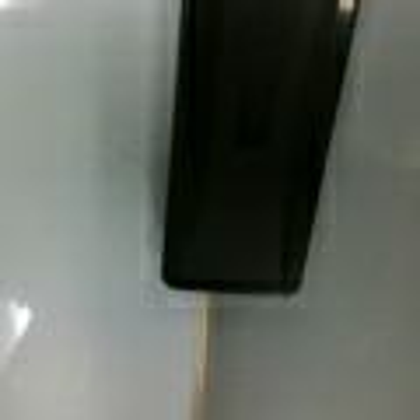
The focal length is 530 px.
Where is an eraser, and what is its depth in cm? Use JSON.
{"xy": [250, 148], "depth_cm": 16.2}
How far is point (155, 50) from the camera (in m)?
0.177
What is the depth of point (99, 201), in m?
0.199
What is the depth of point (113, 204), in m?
0.199
